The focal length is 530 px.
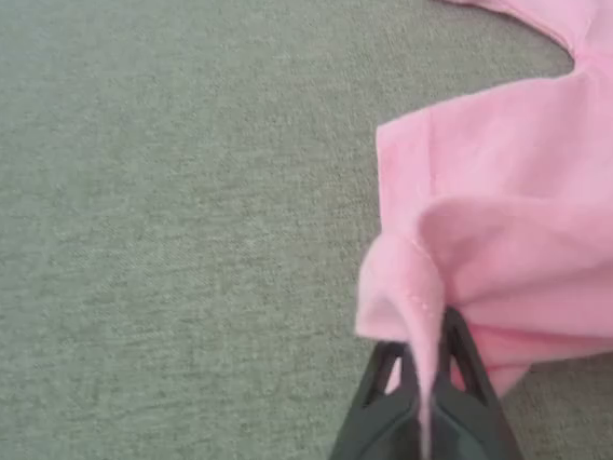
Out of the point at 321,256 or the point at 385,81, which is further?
the point at 385,81

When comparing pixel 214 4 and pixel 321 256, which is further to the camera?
pixel 214 4

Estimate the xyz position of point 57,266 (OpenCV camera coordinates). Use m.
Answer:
(-0.080, 0.012, 0.199)

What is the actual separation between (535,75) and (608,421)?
150 millimetres

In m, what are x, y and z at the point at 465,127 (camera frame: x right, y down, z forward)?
(0.055, -0.036, 0.183)

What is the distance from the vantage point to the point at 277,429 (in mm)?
151

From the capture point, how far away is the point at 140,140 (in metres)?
0.233

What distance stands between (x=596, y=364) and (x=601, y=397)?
0.40 inches

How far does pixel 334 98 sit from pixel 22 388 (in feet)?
0.481

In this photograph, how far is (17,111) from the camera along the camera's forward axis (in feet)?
0.874

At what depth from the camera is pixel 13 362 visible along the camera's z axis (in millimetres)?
180

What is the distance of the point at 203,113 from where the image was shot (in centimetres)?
23.7

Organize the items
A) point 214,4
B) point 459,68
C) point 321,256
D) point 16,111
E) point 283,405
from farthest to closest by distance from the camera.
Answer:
point 214,4
point 16,111
point 459,68
point 321,256
point 283,405

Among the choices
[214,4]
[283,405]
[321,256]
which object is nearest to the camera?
[283,405]

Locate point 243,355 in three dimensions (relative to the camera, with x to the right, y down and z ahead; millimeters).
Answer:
(-18, 37, 165)

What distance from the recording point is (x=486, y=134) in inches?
7.07

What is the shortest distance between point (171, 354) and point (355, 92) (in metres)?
0.127

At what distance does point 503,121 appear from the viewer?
18.1cm

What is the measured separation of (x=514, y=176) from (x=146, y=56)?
7.61 inches

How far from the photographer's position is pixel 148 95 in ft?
0.832

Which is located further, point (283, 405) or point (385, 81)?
point (385, 81)

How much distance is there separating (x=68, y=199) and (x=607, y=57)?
0.715 ft

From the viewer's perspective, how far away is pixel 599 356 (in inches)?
5.52
